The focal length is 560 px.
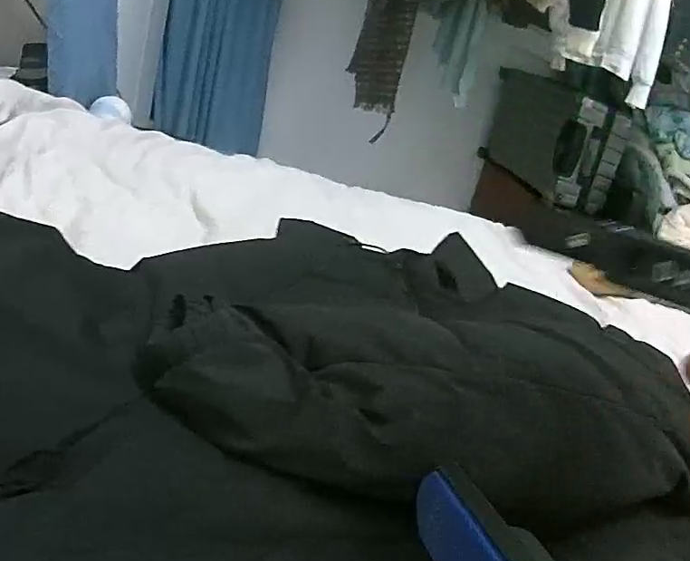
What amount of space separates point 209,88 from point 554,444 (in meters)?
1.977

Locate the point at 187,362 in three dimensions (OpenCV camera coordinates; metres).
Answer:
(-0.087, 0.046, 0.301)

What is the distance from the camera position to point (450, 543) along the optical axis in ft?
0.327

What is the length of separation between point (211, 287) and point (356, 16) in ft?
6.391

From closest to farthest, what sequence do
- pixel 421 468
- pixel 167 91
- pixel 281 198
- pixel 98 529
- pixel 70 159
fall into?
pixel 98 529 → pixel 421 468 → pixel 70 159 → pixel 281 198 → pixel 167 91

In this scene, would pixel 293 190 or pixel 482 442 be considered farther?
pixel 293 190

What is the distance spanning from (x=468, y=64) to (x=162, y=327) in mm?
1581

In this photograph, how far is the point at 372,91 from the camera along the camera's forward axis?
141.5cm

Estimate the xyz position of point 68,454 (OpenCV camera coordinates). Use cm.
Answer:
(-13.7, 9.0, 25.0)

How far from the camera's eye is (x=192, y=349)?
0.309 meters

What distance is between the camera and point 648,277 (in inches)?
7.26

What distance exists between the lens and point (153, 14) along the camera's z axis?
5.174 ft

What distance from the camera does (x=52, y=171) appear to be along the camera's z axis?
599 mm

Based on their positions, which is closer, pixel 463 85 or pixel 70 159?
pixel 70 159

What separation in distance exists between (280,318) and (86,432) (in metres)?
0.137

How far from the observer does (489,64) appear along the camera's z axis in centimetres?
223.1

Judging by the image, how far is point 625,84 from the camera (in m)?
1.325

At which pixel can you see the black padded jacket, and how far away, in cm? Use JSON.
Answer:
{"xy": [287, 513], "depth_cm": 25.9}
